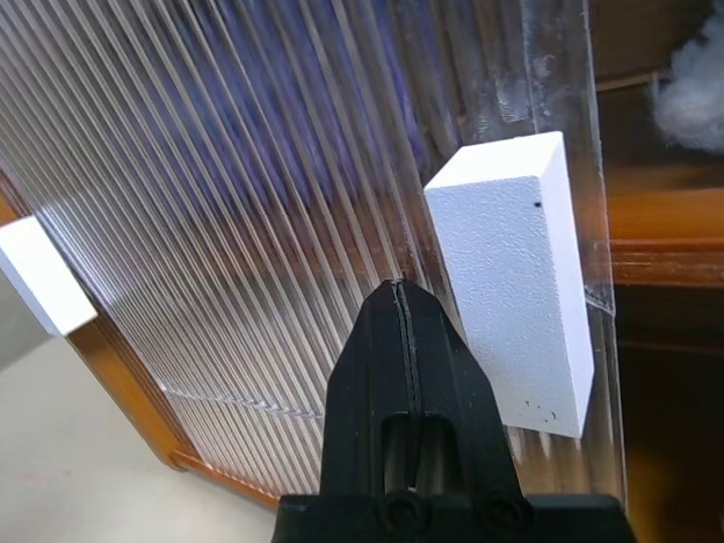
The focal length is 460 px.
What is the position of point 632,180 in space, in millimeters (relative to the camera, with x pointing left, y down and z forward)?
(-53, -18, 89)

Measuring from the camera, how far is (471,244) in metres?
0.08

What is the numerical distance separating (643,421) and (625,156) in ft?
0.21

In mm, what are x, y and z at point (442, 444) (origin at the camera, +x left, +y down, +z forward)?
(-12, 26, 69)

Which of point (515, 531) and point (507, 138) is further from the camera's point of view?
point (507, 138)

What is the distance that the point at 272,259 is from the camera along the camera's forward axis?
177 millimetres

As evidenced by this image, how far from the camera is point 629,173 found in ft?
0.29

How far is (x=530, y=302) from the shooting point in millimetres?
84

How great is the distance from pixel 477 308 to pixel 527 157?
0.03 metres

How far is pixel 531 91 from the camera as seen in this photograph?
3.49 inches

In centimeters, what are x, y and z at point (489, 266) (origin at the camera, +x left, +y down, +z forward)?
(-2.3, -0.1, 8.4)

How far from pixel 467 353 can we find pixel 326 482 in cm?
3.2

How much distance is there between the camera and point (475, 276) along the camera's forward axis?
0.09m

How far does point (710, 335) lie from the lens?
3.59 inches

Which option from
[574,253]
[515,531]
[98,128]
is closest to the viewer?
[515,531]

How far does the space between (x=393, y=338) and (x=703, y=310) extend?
0.203 ft

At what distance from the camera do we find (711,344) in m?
0.09

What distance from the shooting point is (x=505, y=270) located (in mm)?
83

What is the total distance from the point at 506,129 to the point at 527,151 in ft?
0.05

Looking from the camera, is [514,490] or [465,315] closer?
[514,490]

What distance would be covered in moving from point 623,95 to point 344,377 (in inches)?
2.80

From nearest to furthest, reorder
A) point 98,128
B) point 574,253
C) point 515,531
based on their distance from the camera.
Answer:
point 515,531, point 574,253, point 98,128
